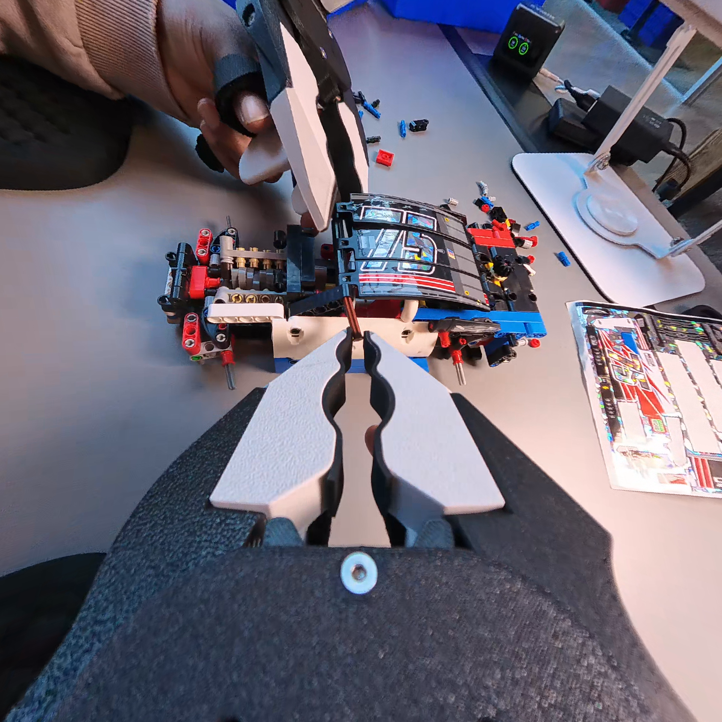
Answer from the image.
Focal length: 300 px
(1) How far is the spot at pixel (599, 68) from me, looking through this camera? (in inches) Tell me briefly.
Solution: The spot at pixel (599, 68) lies at roughly 100.3 inches from the camera.
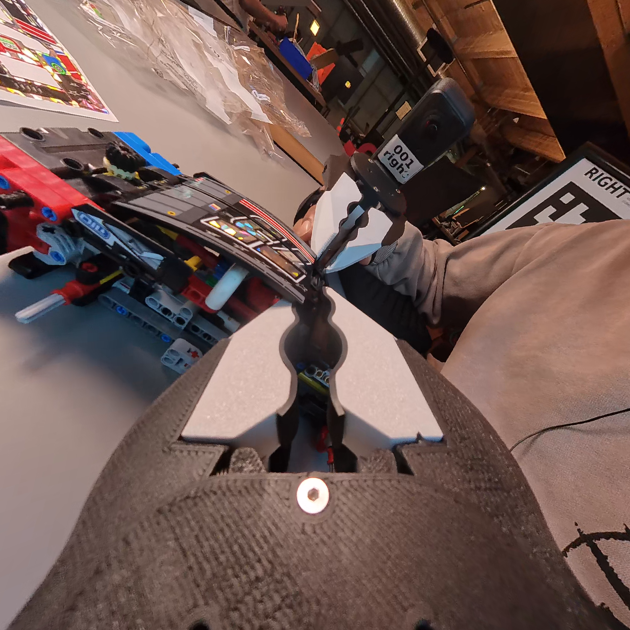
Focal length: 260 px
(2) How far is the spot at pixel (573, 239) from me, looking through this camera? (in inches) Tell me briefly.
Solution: The spot at pixel (573, 239) lies at roughly 12.9 inches from the camera.
